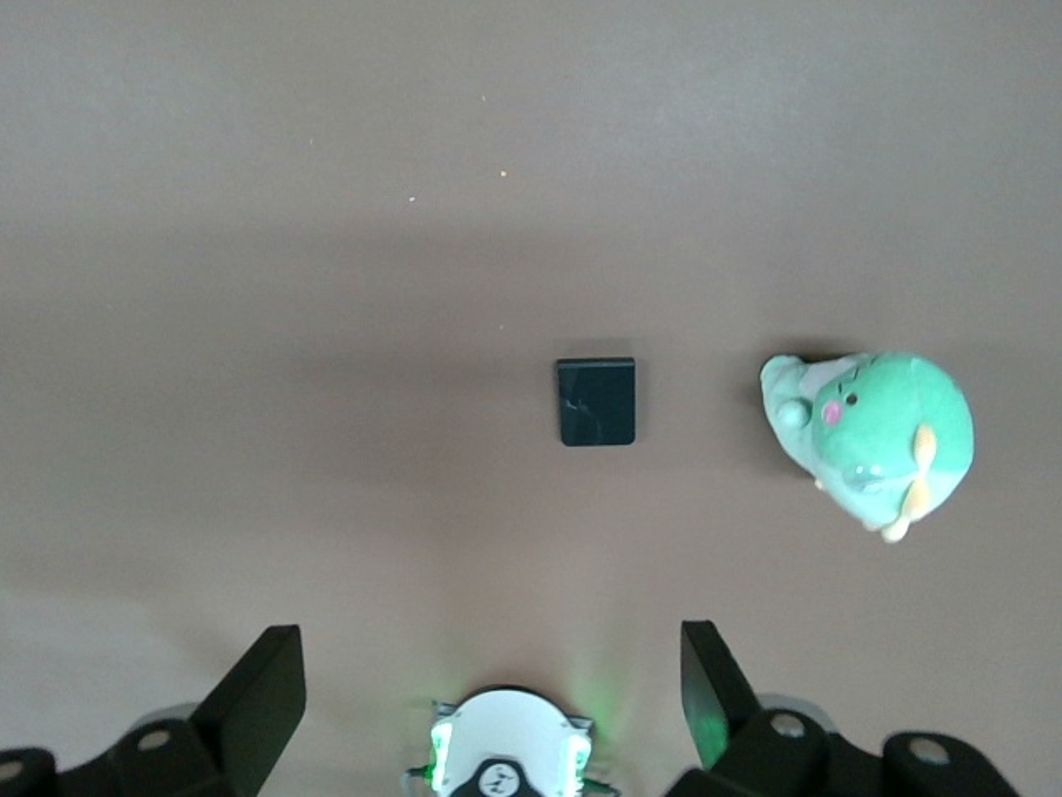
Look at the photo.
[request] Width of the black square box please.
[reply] Roughly 7.0 cm
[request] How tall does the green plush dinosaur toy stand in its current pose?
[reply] Roughly 18.3 cm
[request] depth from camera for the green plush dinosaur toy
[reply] Roughly 42.3 cm
